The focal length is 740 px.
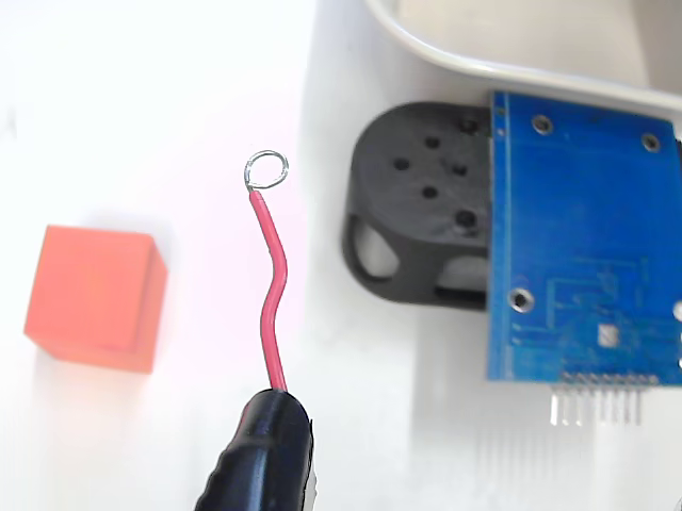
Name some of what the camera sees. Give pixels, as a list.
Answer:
- black sleeve [262,454]
- black mount [422,203]
- red wire [274,289]

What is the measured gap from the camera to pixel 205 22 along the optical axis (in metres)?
0.39

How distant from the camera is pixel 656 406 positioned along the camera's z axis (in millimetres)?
324

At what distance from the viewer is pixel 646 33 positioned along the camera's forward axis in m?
0.41

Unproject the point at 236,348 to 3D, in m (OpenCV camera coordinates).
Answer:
(-0.055, 0.040, 0.321)

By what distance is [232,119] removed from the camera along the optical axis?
36.4 centimetres

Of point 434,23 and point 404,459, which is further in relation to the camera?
point 434,23

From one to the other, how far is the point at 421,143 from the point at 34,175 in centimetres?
19.9

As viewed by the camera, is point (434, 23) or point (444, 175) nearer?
point (444, 175)

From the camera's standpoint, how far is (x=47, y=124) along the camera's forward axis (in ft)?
1.17

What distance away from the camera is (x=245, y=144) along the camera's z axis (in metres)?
0.36

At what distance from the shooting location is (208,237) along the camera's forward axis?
0.34 meters

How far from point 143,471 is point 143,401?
0.03 metres

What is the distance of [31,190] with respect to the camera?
342mm

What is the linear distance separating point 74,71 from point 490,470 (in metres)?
0.30

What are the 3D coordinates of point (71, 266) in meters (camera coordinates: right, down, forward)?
(-0.119, 0.003, 0.282)

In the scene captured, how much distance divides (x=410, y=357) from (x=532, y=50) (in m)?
0.19
